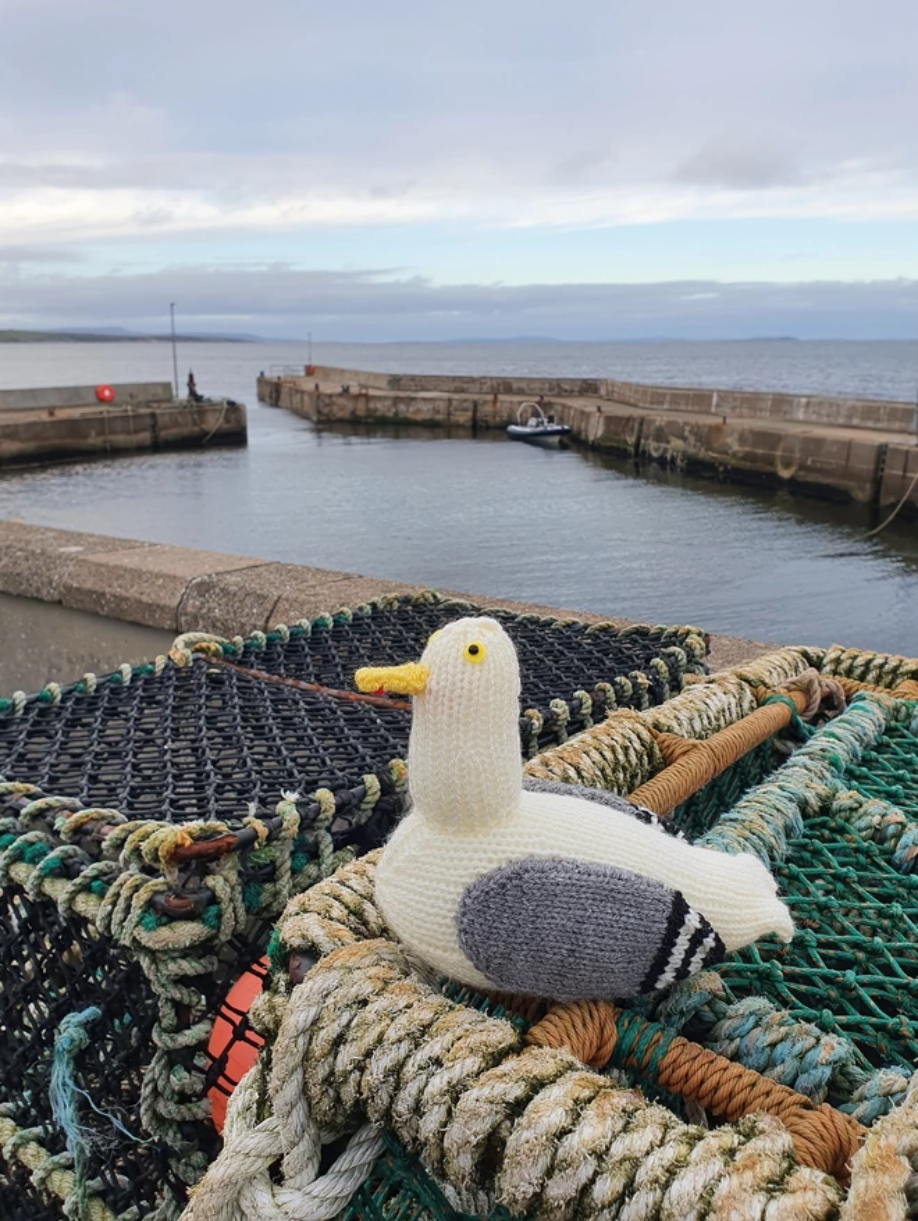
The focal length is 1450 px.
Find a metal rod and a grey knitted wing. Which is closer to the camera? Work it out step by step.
Metal rod: at (310, 687), depth ≈ 139.0 cm
Grey knitted wing: at (580, 932), depth ≈ 80.5 cm
Depths: 80.5 < 139.0
Closer to the camera: grey knitted wing
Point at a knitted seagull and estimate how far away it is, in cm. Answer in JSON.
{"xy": [540, 851], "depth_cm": 83.5}
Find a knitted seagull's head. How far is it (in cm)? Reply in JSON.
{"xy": [462, 723], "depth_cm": 83.5}
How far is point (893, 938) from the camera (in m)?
0.966
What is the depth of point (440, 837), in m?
0.847
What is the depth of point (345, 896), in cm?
90.0
